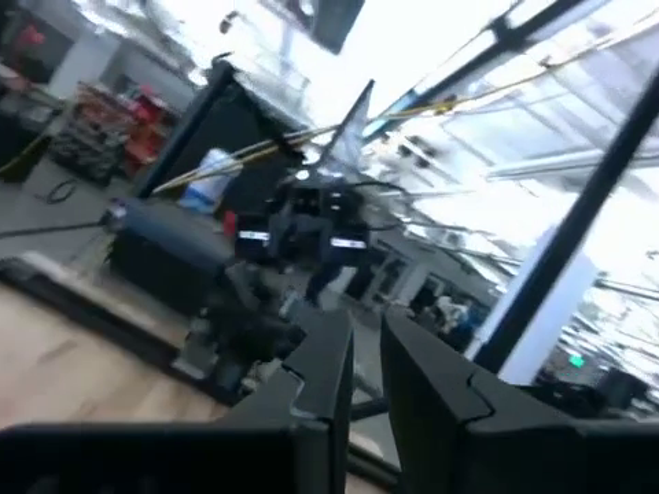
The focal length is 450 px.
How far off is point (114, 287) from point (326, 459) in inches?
32.51

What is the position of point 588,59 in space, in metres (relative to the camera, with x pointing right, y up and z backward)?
(1.760, 1.275, -3.018)

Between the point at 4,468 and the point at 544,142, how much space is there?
4257 millimetres

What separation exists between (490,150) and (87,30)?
352.3 centimetres

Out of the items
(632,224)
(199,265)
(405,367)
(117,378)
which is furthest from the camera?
(632,224)

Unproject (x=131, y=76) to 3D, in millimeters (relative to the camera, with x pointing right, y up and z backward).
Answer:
(-1543, 1329, -3435)

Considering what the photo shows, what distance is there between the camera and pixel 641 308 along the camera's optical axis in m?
3.670

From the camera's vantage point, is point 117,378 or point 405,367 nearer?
point 405,367

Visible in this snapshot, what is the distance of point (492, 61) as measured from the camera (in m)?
3.369

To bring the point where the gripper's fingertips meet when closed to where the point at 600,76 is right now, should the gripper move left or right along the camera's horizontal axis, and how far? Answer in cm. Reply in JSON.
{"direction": "right", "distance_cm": 185.6}

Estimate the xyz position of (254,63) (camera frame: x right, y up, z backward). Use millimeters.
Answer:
(-682, 1667, -4043)

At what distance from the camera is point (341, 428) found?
2.80 inches

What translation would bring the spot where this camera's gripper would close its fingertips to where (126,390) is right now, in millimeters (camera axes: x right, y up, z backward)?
(-266, -162, -447)

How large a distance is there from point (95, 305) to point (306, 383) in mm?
721

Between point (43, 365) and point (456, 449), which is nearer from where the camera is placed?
point (456, 449)

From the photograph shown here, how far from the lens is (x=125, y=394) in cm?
54.6

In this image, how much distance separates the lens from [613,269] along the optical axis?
392.3cm

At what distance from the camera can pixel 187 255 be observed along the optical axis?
82.8 cm

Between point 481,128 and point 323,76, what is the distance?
59.25 inches

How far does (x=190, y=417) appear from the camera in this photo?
0.583 meters

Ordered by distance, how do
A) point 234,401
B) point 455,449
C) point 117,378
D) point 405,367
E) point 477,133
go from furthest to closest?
point 477,133, point 234,401, point 117,378, point 405,367, point 455,449

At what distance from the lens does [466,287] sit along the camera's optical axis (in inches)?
162.19

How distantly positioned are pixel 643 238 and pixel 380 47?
268.5 cm

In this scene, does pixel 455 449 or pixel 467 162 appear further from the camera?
pixel 467 162

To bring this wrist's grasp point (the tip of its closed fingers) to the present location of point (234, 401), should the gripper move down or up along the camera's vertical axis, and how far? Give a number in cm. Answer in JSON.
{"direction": "down", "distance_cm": 21.8}

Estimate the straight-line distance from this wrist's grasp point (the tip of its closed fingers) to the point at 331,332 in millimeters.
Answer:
22

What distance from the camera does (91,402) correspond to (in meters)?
0.494
